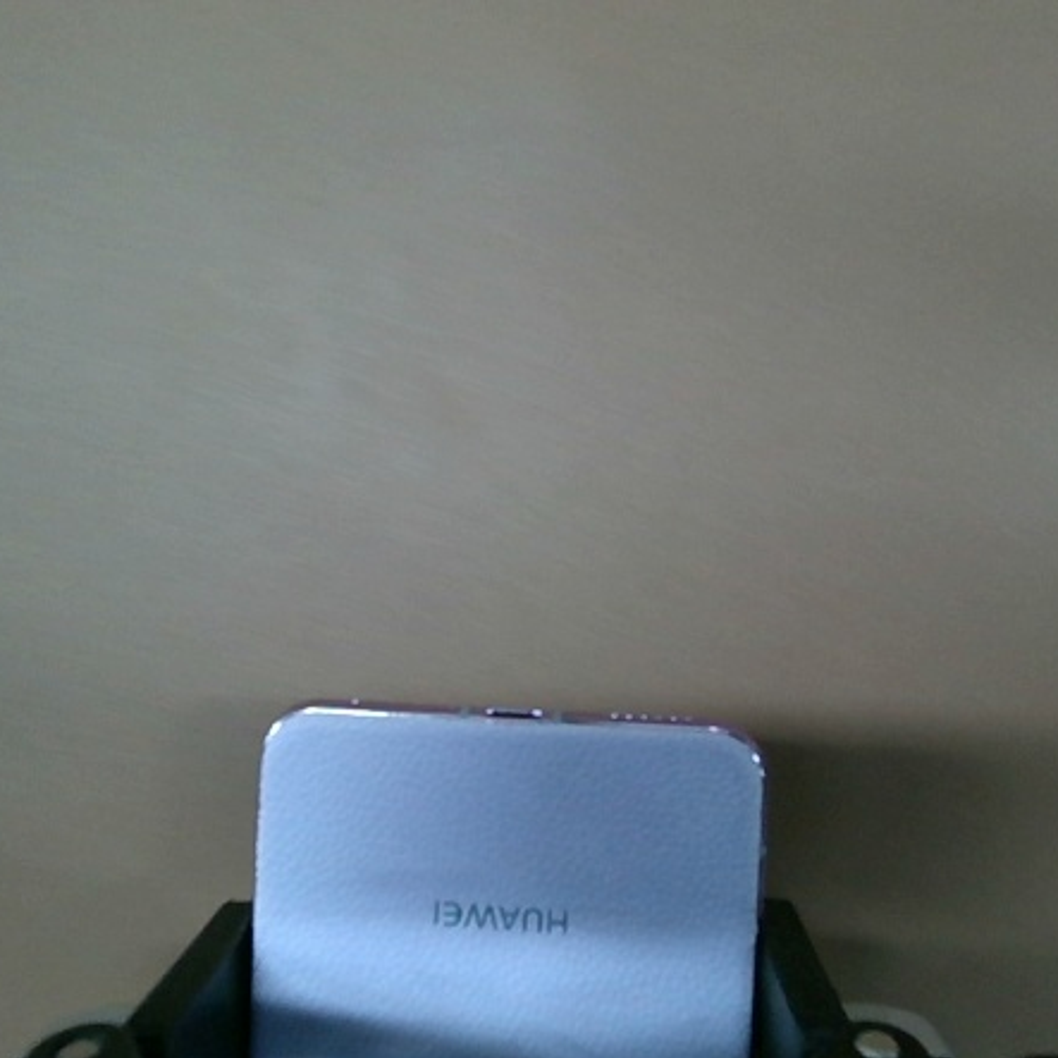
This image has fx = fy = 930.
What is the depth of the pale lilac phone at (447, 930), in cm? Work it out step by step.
Real size ≈ 7.2 cm
Endpoints: (257, 923), (753, 943)
Size in pixels = √((753 − 257)² + (943 − 923)²) = 496 px
Distance from the camera = focal length × real size ÷ size in pixels = 930 × 7.2 ÷ 496 = 13.5 cm
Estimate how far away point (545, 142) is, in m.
0.178
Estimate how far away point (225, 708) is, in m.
0.179
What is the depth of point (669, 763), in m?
0.133
